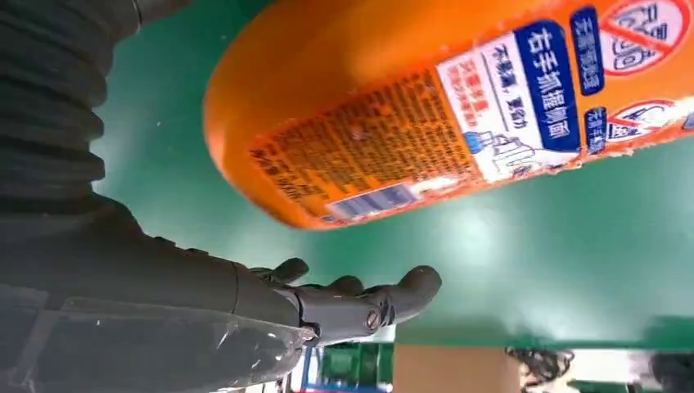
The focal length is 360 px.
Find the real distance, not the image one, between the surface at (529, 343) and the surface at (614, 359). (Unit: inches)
7.1 inches
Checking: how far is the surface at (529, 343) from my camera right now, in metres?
0.626 metres
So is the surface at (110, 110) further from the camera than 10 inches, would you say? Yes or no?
no
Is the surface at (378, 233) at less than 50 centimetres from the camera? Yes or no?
yes
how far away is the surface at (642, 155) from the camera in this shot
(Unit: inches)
7.2 inches
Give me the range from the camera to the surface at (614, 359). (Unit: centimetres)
65.5 centimetres
